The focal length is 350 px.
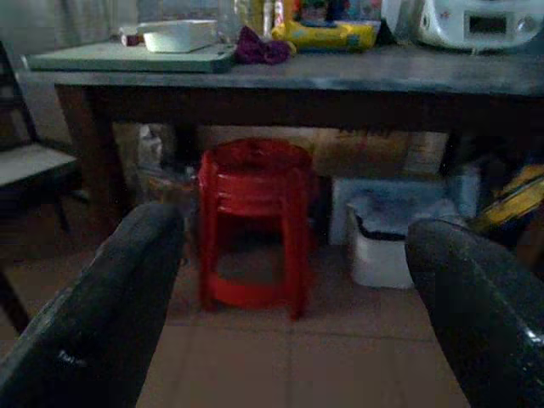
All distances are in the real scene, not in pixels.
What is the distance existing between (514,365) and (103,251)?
0.08 m

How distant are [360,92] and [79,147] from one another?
56.5 centimetres

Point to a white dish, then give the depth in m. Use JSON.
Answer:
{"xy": [178, 36], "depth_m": 0.646}

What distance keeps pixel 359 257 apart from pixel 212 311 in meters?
0.48

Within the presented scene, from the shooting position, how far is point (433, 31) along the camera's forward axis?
0.90 m

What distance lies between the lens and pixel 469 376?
0.07 metres

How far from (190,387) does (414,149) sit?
0.97 metres

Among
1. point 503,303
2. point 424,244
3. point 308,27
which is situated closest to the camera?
point 503,303

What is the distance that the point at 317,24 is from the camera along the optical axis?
0.87 m

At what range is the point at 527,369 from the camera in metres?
0.06

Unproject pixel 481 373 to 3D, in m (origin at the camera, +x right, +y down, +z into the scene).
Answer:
(0.042, 0.034, 0.069)

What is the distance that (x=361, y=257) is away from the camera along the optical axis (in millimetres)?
1064

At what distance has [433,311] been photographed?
0.09 meters

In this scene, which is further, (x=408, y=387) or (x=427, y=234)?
(x=408, y=387)

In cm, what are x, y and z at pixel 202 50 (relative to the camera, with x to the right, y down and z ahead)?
(-14.0, -30.0, 67.5)

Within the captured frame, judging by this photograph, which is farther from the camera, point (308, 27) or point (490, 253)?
point (308, 27)

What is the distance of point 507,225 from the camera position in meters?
1.05

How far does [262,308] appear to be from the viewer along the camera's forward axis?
3.452 feet
